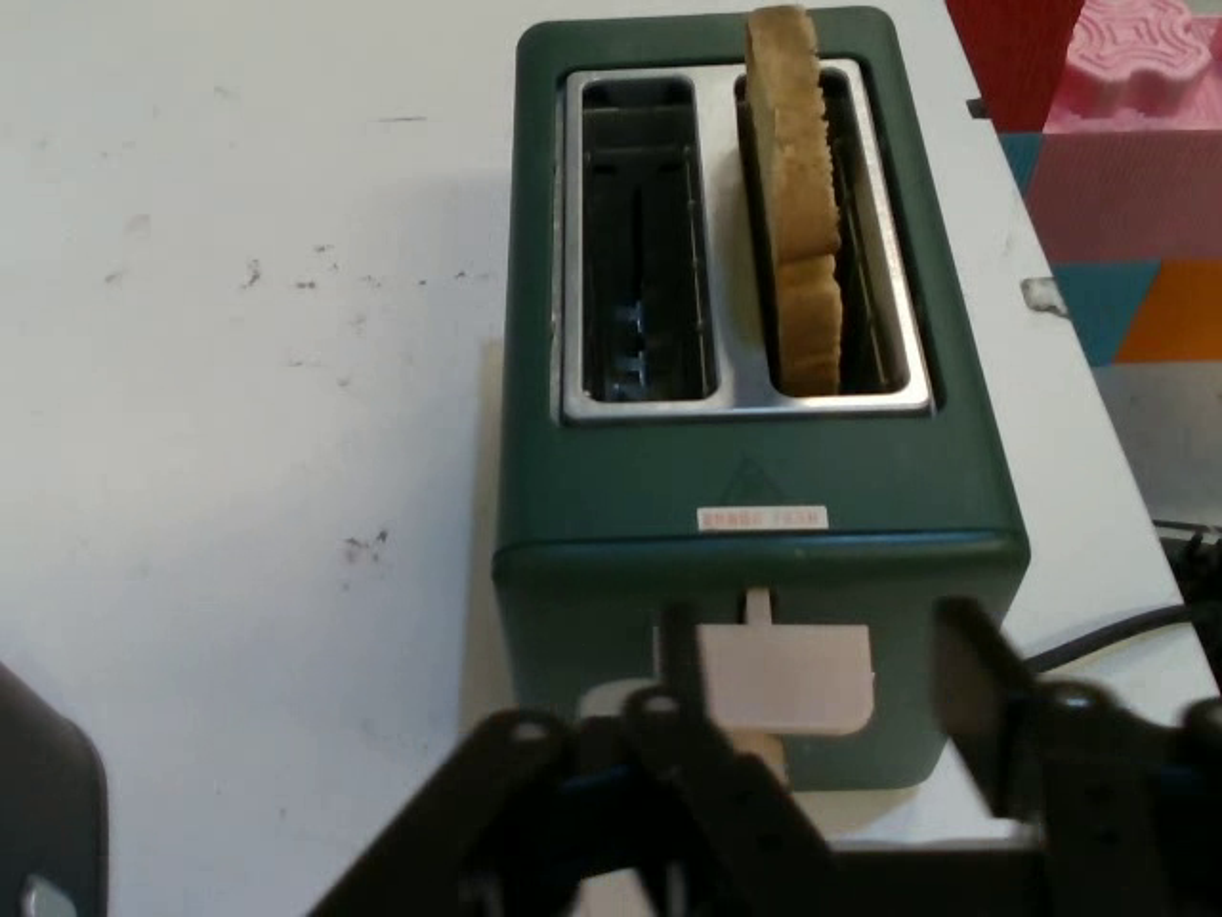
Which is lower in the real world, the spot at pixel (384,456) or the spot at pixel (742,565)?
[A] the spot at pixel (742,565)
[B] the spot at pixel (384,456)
B
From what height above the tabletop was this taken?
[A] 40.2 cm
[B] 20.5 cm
A
